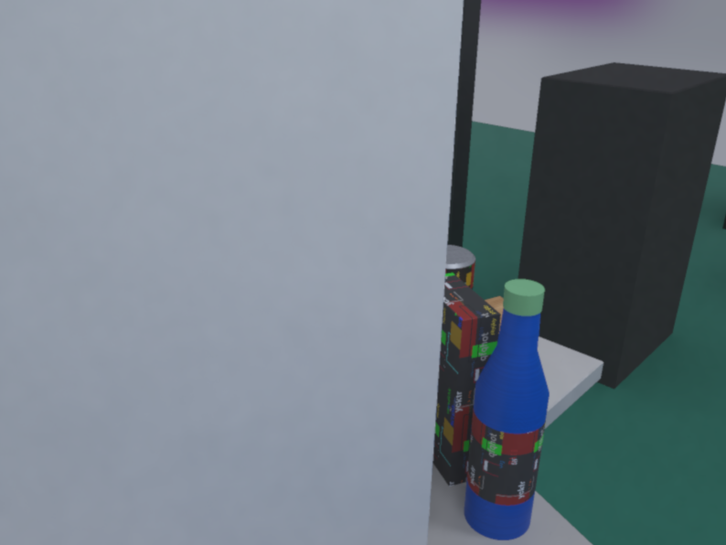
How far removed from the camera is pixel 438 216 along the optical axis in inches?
17.20

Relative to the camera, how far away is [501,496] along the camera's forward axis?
56.7 cm

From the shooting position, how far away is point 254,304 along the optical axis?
1.409 feet

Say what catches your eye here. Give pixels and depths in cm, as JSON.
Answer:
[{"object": "bottle", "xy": [508, 421], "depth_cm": 53.6}]

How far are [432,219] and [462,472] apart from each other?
31.1 cm

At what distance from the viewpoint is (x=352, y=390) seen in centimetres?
47.6

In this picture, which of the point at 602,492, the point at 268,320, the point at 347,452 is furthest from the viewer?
the point at 602,492

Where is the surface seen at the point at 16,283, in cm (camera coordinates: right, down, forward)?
(-20.0, 0.7, 38.6)

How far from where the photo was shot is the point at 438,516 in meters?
0.61

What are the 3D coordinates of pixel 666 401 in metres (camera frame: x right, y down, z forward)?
(0.929, 0.397, 2.062)

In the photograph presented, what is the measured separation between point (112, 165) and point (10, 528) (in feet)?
0.86

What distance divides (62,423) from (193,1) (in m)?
0.27

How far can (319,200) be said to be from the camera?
412 millimetres

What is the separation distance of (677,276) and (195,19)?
2250 mm

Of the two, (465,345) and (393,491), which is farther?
(465,345)

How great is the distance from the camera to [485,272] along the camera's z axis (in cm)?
291.8

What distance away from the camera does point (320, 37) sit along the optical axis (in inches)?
14.70
